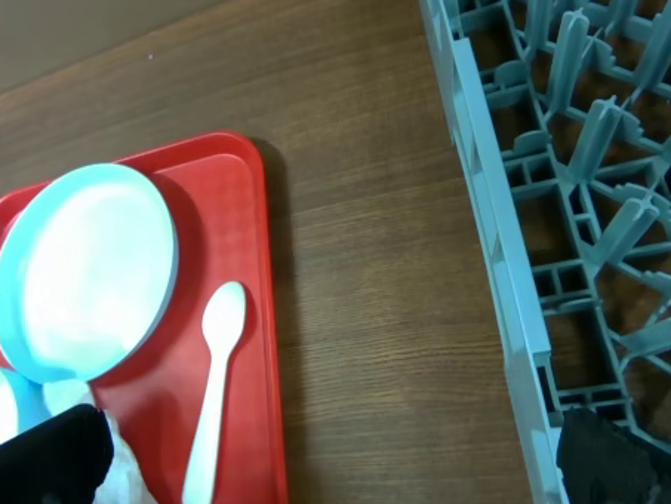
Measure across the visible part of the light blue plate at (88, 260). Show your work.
Real size: about 18.4 cm
Opposite edges: (4, 355), (161, 197)
Apparent size = sqrt((161 - 4)^2 + (355 - 197)^2) = 223 px
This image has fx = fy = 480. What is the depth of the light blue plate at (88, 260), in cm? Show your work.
Distance from the camera = focal length * real size / apparent size = 480 * 18.4 / 223 = 39.6 cm
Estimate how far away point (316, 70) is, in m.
0.392
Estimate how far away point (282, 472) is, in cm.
30.0
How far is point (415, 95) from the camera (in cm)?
35.7
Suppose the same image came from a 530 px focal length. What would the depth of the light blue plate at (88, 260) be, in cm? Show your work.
Distance from the camera = focal length * real size / apparent size = 530 * 18.4 / 223 = 43.7 cm
